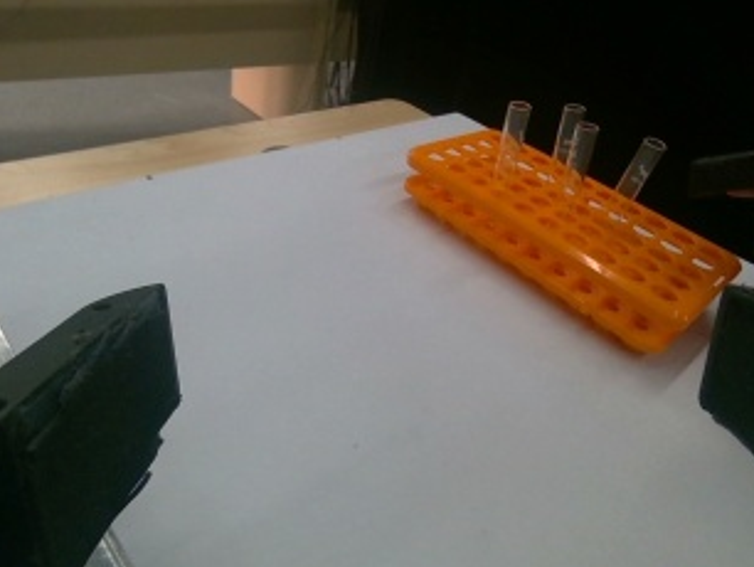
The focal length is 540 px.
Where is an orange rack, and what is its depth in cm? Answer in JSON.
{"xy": [634, 272], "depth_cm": 35.5}
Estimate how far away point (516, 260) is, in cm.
39.6
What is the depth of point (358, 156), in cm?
52.2
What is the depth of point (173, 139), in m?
0.52
